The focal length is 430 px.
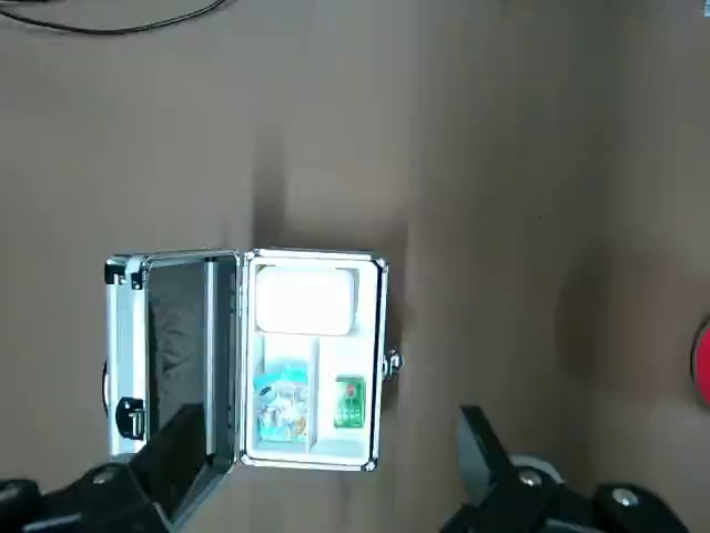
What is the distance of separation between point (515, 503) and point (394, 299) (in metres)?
0.52

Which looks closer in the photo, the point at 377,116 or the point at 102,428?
the point at 377,116

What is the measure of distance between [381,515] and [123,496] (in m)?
0.63

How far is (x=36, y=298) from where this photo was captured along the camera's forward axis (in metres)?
0.61

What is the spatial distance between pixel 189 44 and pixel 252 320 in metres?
0.39

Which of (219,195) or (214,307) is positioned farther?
(219,195)

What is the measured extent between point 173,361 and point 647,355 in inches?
24.25

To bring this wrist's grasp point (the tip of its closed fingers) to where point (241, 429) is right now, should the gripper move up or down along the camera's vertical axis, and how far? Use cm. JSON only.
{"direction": "down", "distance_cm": 13.3}

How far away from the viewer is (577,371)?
60.5 cm

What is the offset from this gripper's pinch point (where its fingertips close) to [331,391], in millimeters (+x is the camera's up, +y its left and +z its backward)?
(-92, 23, -360)

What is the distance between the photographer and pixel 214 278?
475 mm

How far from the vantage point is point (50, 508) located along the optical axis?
0.307 ft

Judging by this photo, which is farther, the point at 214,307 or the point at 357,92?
the point at 357,92

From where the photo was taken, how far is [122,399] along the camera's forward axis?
0.33 m

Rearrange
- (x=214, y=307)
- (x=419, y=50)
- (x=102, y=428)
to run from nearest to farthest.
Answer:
(x=214, y=307) → (x=419, y=50) → (x=102, y=428)

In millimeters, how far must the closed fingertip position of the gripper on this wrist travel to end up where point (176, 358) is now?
310

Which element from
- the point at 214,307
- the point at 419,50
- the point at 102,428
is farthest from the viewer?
the point at 102,428

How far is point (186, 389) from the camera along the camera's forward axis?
0.44 meters

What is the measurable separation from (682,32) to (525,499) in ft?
2.36

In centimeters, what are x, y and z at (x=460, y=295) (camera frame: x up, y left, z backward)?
(-3.2, -14.5, -59.9)

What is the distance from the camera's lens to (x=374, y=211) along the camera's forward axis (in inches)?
23.29

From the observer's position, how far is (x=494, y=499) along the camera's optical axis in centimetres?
8.8

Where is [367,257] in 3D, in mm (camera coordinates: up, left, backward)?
(18, -12, -487)

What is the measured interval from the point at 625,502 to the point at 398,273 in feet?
1.68

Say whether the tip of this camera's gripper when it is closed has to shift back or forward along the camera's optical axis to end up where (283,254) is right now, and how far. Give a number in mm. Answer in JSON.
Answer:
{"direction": "forward", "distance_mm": 332}

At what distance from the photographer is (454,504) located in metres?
0.62

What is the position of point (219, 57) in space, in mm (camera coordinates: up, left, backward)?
(291, 186, -578)
